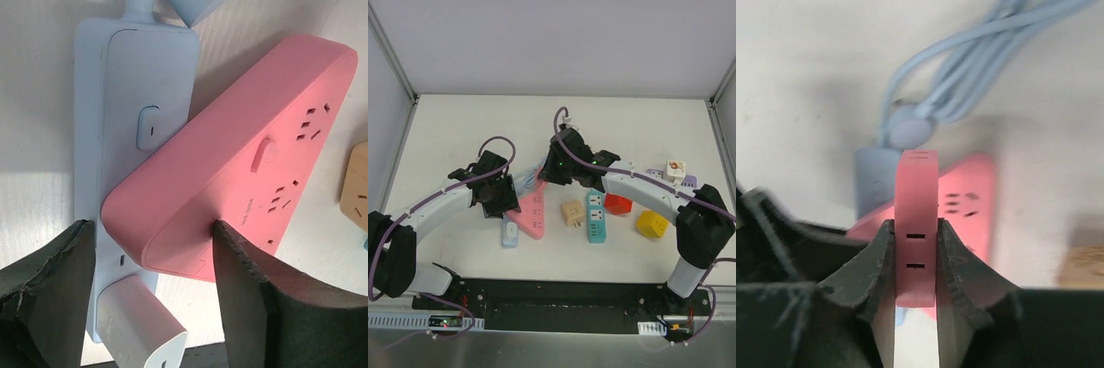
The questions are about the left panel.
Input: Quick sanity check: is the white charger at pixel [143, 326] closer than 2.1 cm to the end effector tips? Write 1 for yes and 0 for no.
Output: 0
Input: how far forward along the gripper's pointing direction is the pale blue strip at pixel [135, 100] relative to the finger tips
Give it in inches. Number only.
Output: 0.8
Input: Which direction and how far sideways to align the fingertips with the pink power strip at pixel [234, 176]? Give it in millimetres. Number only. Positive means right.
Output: 32
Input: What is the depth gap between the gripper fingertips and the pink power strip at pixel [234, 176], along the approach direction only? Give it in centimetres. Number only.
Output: 0.7
